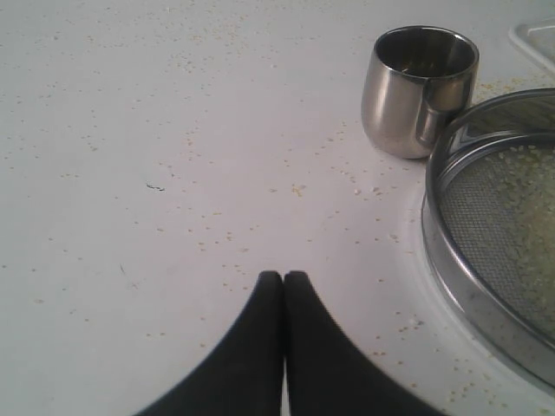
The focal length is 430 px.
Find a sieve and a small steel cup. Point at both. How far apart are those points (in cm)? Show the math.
Sieve: pixel (488, 208), depth ≈ 29.1 cm
Small steel cup: pixel (436, 80), depth ≈ 27.0 cm
Offset in the image plane ≈ 9.2 cm
Depth offset = 29.1 - 27.0 = 2.1 cm
Distance = √(offset in the image plane² + depth offset²) = √(9.2² + 2.1²) = 9.4 cm
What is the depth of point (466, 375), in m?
0.221
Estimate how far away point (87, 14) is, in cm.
53.9
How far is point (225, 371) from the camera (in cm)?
7.1
